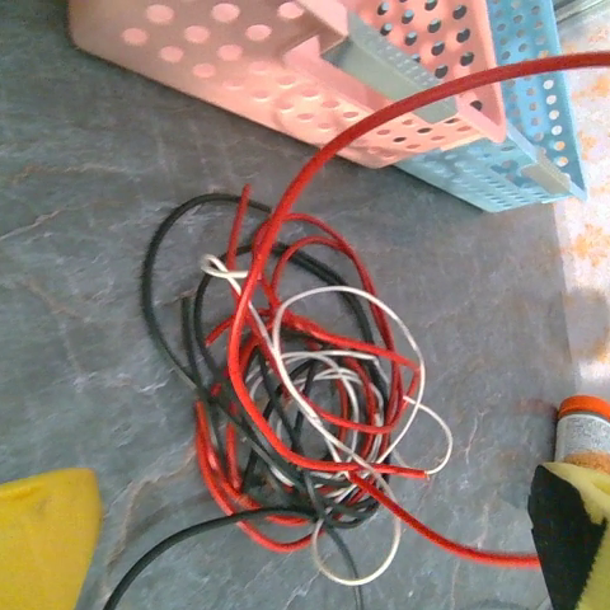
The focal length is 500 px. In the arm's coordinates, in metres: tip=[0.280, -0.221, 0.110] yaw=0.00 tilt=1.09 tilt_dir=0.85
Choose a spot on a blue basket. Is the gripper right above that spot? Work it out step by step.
Blue basket: pixel (534, 168)
Spot straight below the gripper: (68, 475)
Gap right in the image ≈ 0.242 m
Gap up in the image ≈ 0.183 m
Image right, in the arm's axes = (cos(yaw), sin(yaw)) = (cos(0.00), sin(0.00)) = (1.000, 0.000)
Image up, in the arm's axes = (-sin(yaw), cos(yaw)) = (0.000, 1.000)
Move = gap right × image right + gap up × image up = 0.242 × (1.000, 0.000) + 0.183 × (0.000, 1.000) = (0.242, 0.183) m
New position = tip + move = (0.280, -0.221) + (0.242, 0.183) = (0.522, -0.038) m
Distance to move = √(0.242² + 0.183²) = 0.303 m
Lined up (within 0.02 m)? 0.303 ≥ 0.02, so no
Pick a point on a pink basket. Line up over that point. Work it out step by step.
Pink basket: pixel (252, 60)
Spot straight below the gripper: (68, 475)
Gap right in the image ≈ 0.030 m
Gap up in the image ≈ 0.149 m
Image right, in the arm's axes = (cos(yaw), sin(yaw)) = (cos(0.00), sin(0.00)) = (1.000, 0.000)
Image up, in the arm's axes = (-sin(yaw), cos(yaw)) = (0.000, 1.000)
Move = gap right × image right + gap up × image up = 0.030 × (1.000, 0.000) + 0.149 × (0.000, 1.000) = (0.030, 0.149) m
New position = tip + move = (0.280, -0.221) + (0.030, 0.149) = (0.310, -0.072) m
Distance to move = √(0.030² + 0.149²) = 0.152 m
Lined up before the move (within 0.02 m)? 0.152 ≥ 0.02, so no
